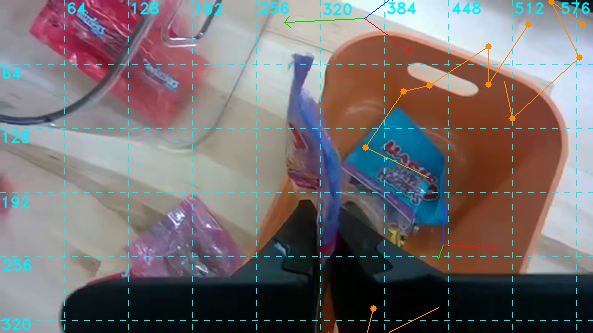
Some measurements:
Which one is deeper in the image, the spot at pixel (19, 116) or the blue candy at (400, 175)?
the spot at pixel (19, 116)
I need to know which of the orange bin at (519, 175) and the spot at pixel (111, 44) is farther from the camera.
the spot at pixel (111, 44)
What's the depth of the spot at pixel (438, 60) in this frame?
0.135 m
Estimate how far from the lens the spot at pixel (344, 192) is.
0.174 m
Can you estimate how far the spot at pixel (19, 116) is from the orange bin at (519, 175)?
0.305 m
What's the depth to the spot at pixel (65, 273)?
0.191 m
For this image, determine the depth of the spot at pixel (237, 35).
0.201 m
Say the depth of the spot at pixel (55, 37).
0.197 m
